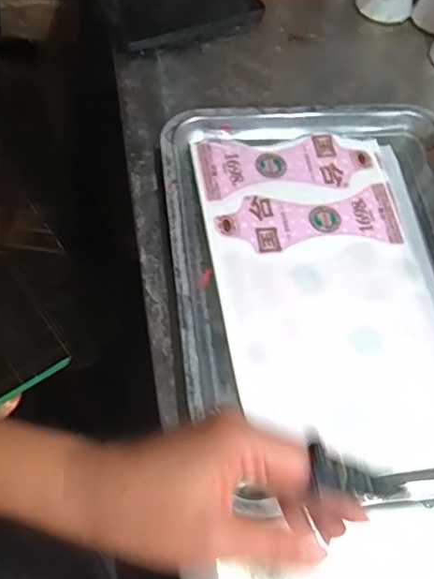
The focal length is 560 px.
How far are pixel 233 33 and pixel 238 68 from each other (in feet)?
0.150

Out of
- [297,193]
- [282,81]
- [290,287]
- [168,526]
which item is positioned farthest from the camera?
[282,81]

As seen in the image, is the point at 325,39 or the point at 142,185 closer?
the point at 142,185

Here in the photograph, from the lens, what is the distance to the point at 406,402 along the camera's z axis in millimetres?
402

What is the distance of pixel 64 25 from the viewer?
769mm

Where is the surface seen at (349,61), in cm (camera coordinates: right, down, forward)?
(13.5, -23.0, 61.0)

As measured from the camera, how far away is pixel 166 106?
539mm

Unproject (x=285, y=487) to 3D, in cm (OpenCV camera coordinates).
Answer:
(3.1, 8.9, 24.4)

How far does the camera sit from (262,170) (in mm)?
499

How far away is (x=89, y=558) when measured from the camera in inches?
15.32

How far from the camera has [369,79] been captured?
1.956 feet

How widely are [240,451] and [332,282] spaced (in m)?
0.236

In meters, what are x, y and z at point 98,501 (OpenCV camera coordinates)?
(-0.052, 0.093, 0.236)

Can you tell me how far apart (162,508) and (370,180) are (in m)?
0.365

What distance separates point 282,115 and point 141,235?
178 millimetres

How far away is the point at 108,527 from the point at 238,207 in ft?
0.989

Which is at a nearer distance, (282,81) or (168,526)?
(168,526)

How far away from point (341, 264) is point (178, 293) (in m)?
0.140

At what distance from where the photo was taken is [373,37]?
0.631 m

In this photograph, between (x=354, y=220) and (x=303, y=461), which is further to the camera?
(x=354, y=220)

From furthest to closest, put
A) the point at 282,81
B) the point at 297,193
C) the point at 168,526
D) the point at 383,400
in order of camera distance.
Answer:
1. the point at 282,81
2. the point at 297,193
3. the point at 383,400
4. the point at 168,526

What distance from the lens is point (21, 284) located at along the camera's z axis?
0.592 metres

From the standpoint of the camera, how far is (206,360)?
38.8 centimetres
